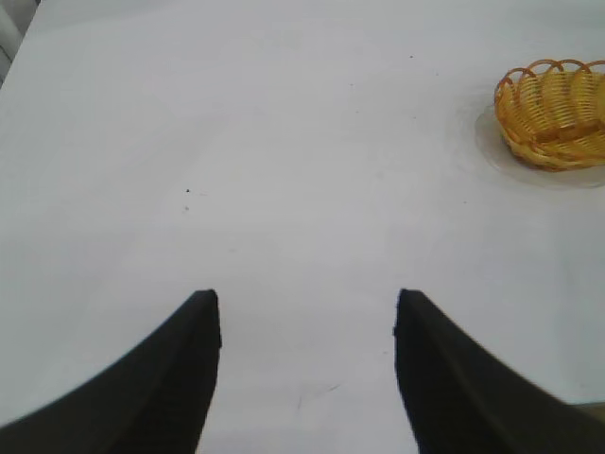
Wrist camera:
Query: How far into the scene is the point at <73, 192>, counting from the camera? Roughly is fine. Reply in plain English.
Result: From the viewpoint of this photo, the point at <73, 192> is 0.42 metres away.
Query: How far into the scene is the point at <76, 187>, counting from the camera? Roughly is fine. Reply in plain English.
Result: From the viewpoint of this photo, the point at <76, 187> is 0.43 metres away.
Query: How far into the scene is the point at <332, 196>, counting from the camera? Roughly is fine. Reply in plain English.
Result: From the viewpoint of this photo, the point at <332, 196> is 0.43 metres away.
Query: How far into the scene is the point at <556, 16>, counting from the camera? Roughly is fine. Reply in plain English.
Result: From the viewpoint of this photo, the point at <556, 16> is 0.58 metres away.
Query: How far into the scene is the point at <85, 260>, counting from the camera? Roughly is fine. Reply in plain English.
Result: From the viewpoint of this photo, the point at <85, 260> is 0.38 metres away.
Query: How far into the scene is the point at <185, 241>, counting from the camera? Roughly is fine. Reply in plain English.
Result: From the viewpoint of this photo, the point at <185, 241> is 0.40 metres away.
